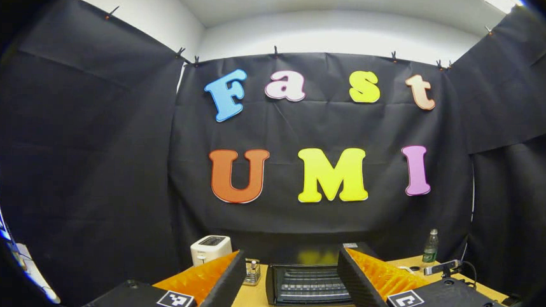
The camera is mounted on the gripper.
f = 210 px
Now determine: pixel (x=308, y=56) or pixel (x=394, y=244), which is farther from the camera? Format: JSON
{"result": "pixel (x=308, y=56)"}

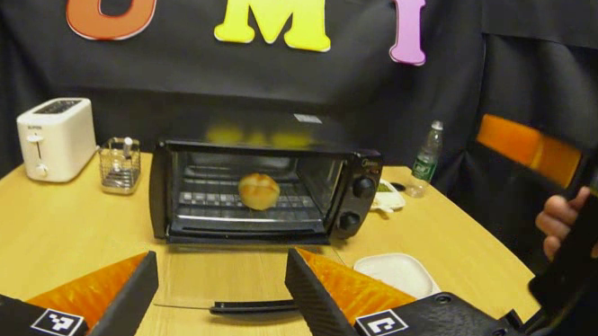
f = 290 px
Now determine: pixel (x=106, y=216) or pixel (x=115, y=75), which is farther from the camera? Format: JSON
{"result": "pixel (x=115, y=75)"}

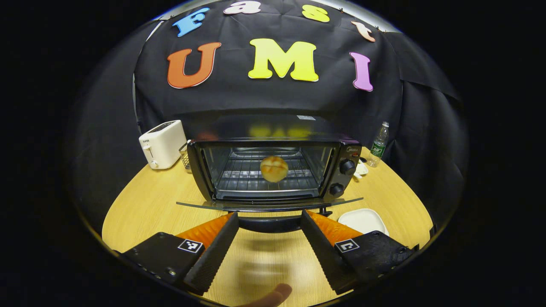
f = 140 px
Now determine: pixel (x=237, y=55) or pixel (x=371, y=215), which is farther from the camera? Format: JSON
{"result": "pixel (x=237, y=55)"}

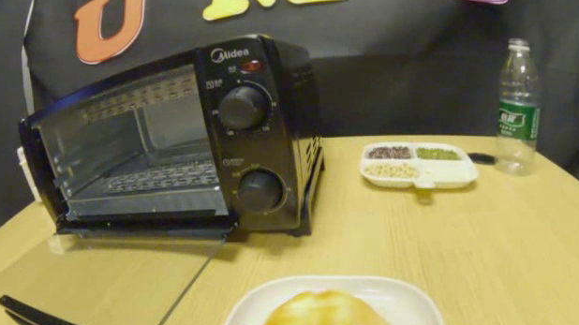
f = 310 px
Now determine: pixel (x=286, y=73) or pixel (x=380, y=76), which is farther from the camera? Format: JSON
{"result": "pixel (x=380, y=76)"}

